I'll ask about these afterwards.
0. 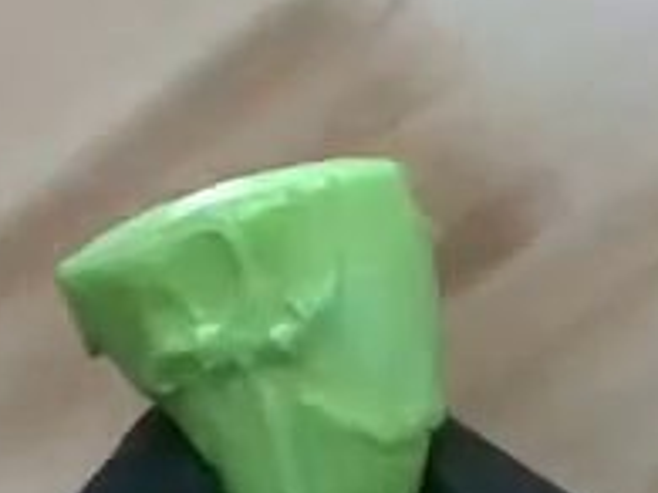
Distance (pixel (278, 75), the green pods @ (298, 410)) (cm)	7.1
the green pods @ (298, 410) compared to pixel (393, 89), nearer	green pods @ (298, 410)
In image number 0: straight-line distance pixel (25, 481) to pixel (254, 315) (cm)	8.1
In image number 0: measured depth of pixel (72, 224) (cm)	14.9
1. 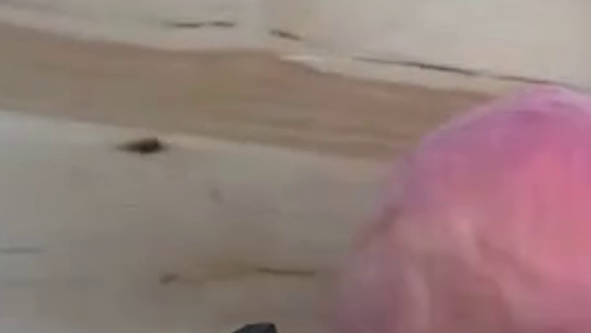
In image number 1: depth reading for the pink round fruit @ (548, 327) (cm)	7.7
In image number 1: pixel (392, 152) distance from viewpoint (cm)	14.9
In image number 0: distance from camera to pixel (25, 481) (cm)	15.3
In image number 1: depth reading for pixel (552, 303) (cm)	7.8
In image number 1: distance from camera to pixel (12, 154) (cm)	14.5
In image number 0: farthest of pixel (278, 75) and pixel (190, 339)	pixel (278, 75)
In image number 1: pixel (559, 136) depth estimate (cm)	8.9
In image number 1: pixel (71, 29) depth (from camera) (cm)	14.7
